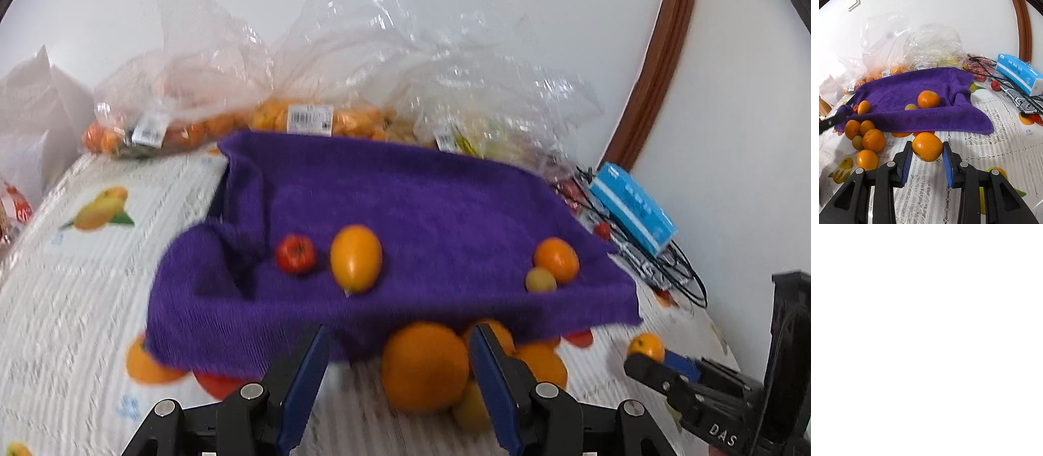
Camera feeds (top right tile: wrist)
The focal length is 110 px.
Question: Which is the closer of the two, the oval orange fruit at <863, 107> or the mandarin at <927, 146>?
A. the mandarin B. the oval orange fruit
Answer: A

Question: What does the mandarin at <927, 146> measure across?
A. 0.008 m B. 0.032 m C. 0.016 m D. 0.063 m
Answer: B

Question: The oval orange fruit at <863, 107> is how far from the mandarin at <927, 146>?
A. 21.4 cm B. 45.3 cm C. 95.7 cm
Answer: A

